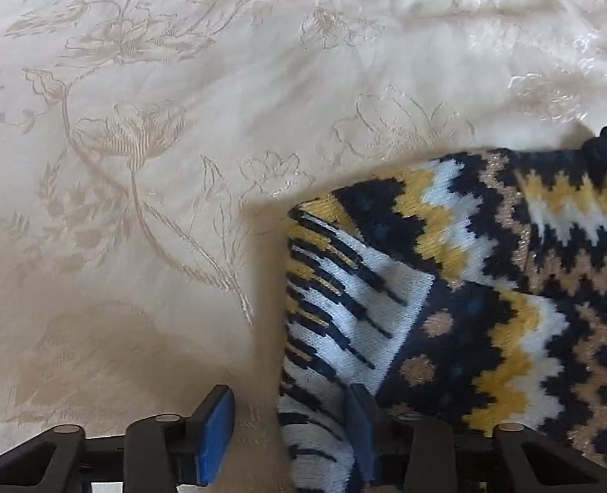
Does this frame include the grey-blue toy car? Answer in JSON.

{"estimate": false}

Out of the cream bedspread at <109, 128> and the spot at pixel <511, 279>, which one is the farther away? Answer in JSON.

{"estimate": "cream bedspread at <109, 128>"}

Point to a small knitted sweater. Answer in JSON.

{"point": [541, 301]}

